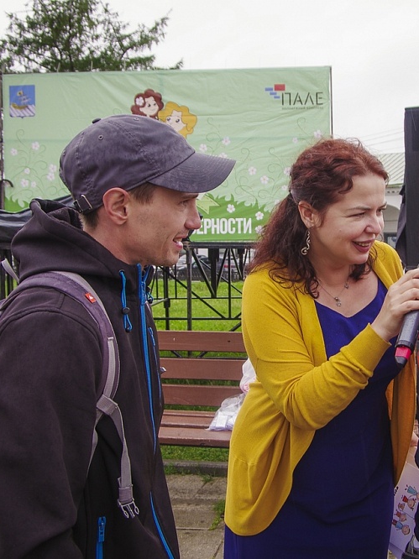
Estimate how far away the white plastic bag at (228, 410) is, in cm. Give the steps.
Edge pixels: (208, 429), (245, 394)
Actual size ≈ 39.7 cm
Size in the image = √((245 − 208)² + (429 − 394)²) = 51 px
Focal length ≈ 540 px
Depth = focal length × actual size / size in the image = 540 × 39.7 / 51 = 420.4 cm
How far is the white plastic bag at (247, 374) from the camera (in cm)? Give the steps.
Edge pixels: (249, 358), (243, 393)
Actual size ≈ 12.8 cm
Size in the image = √((249 − 243)² + (393 − 358)²) = 36 px
Depth = focal length × actual size / size in the image = 540 × 12.8 / 36 = 192.0 cm
